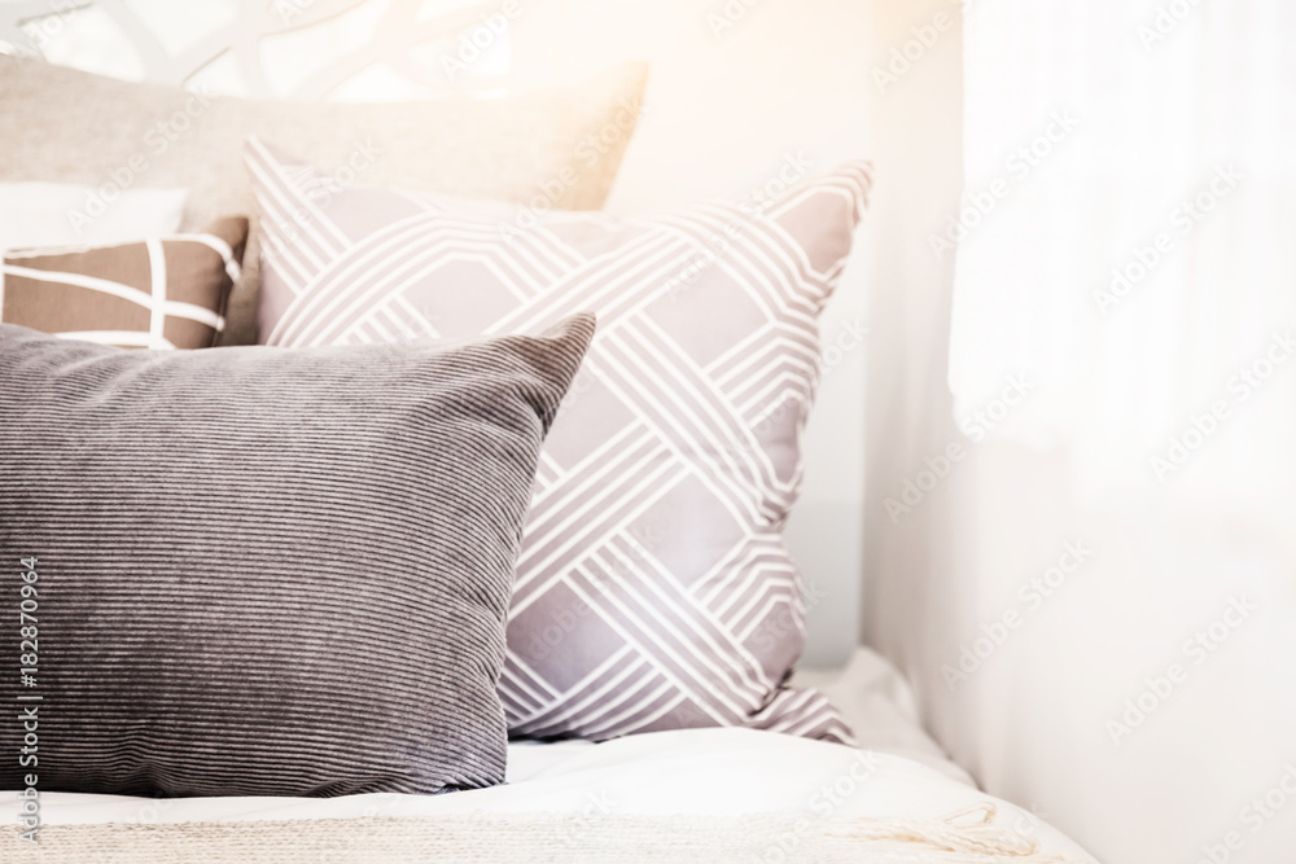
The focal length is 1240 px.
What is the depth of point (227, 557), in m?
0.664
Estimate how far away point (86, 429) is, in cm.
69.5
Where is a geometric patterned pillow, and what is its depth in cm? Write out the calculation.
Location: (625, 429)
Endpoints: (262, 144), (837, 740)
Apparent size = sqrt((837 - 262)**2 + (740 - 144)**2) = 828 px
Actual size ~ 60.0 cm
Depth = focal length * actual size / apparent size = 1240 * 60.0 / 828 = 89.9 cm
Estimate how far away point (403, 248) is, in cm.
92.2
